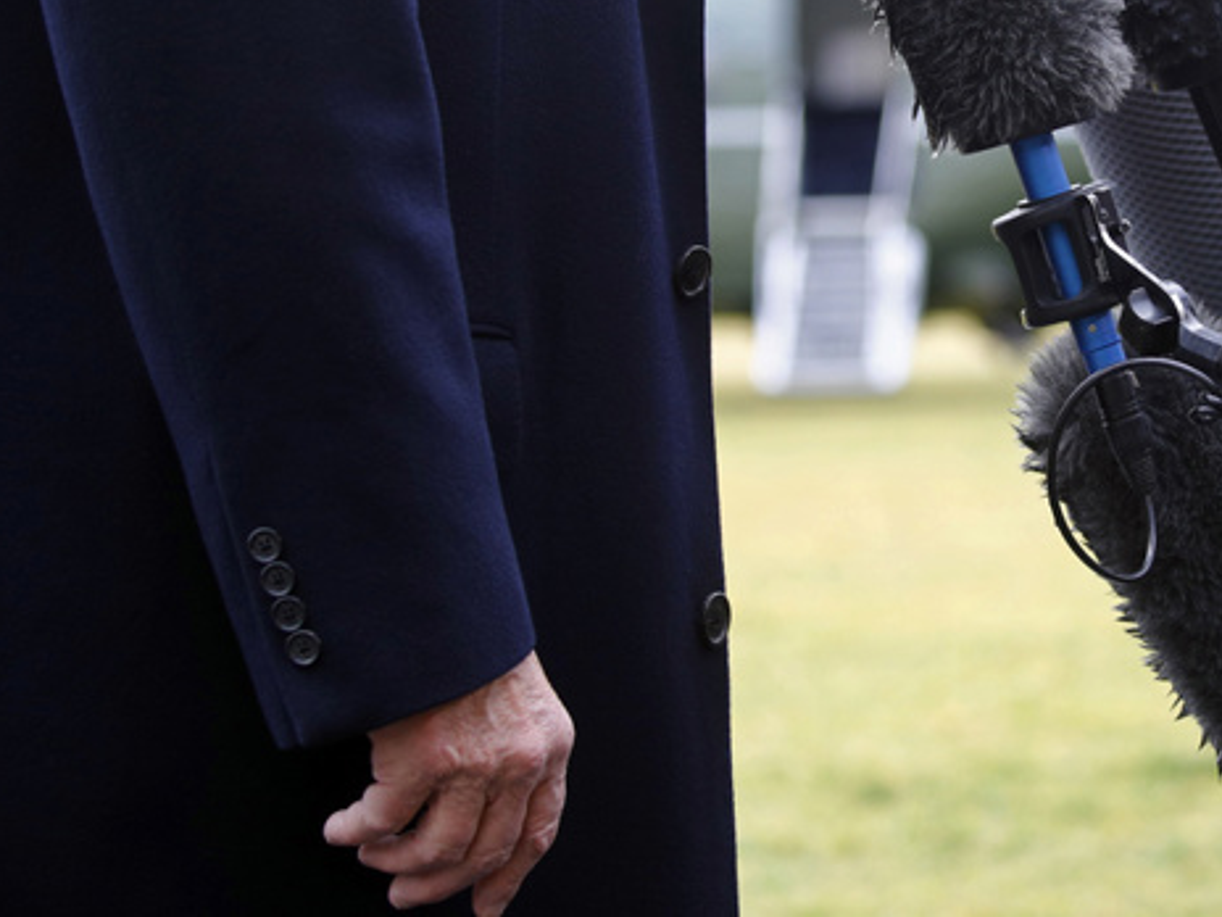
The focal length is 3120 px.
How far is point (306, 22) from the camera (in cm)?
104.4
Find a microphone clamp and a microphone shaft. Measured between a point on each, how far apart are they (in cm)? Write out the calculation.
Microphone clamp: pixel (1086, 246), depth ≈ 125.8 cm
Microphone shaft: pixel (1060, 249), depth ≈ 126.2 cm
Difference across the image ≈ 1.1 cm
Depth difference = 126.2 - 125.8 = 0.4 cm
Distance = √(difference across the image² + depth difference²) = √(1.1² + 0.4²) = 1.2 cm
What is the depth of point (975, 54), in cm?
123.6
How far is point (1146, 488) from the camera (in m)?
1.266
